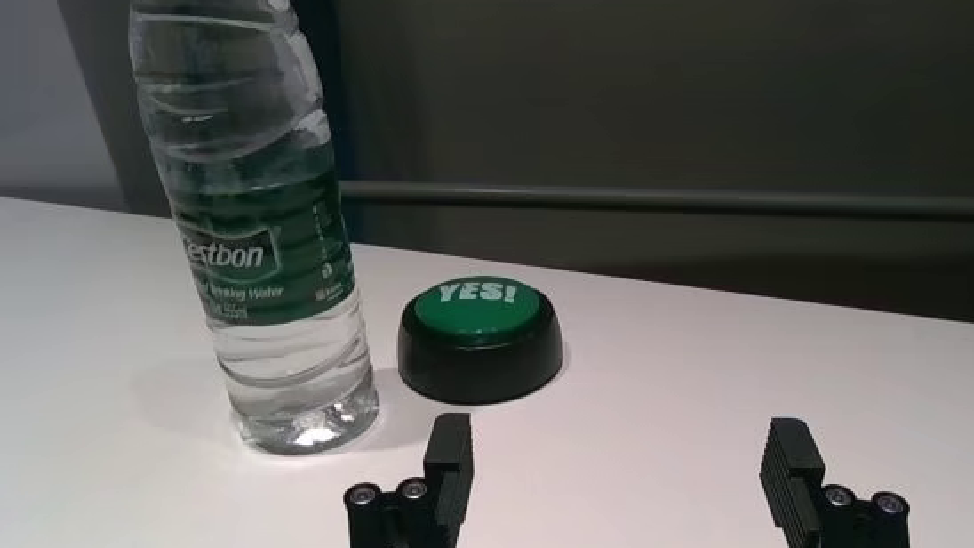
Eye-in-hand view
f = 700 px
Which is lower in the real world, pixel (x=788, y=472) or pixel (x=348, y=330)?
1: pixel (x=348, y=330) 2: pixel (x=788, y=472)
1
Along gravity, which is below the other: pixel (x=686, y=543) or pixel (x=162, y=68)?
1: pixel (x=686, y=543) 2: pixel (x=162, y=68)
1
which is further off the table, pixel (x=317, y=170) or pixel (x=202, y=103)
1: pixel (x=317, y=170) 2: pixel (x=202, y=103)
2
